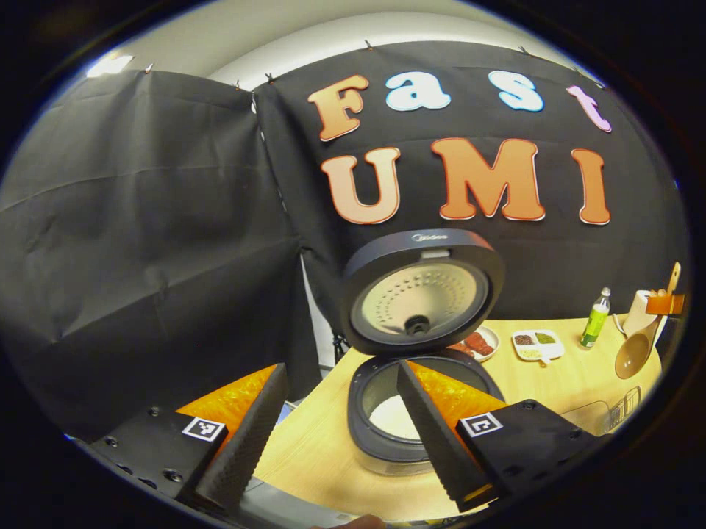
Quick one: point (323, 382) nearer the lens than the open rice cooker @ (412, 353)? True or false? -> false
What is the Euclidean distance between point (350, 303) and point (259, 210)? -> 0.755 m
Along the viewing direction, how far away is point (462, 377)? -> 0.327 m
